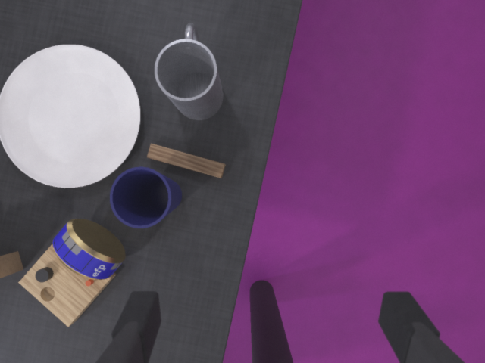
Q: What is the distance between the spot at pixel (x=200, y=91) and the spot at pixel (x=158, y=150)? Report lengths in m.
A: About 0.104 m
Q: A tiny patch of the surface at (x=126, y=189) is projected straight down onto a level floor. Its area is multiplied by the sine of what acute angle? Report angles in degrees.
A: About 6 deg
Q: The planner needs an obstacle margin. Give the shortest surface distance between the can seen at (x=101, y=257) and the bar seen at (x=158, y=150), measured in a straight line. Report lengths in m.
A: About 0.115 m
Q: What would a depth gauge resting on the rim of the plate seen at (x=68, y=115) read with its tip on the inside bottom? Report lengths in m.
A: About 0.014 m
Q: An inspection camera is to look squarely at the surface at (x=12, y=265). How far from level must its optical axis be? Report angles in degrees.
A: About 0 deg
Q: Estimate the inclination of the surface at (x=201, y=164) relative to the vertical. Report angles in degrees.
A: About 90 deg
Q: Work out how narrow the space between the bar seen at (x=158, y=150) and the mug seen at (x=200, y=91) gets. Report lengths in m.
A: About 0.050 m
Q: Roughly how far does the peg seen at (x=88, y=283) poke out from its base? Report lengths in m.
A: About 0.008 m
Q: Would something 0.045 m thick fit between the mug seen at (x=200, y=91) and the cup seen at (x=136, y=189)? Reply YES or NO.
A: YES
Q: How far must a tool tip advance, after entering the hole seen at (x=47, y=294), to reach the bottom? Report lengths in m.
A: About 0.007 m
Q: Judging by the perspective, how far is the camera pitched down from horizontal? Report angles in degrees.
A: About 89 deg
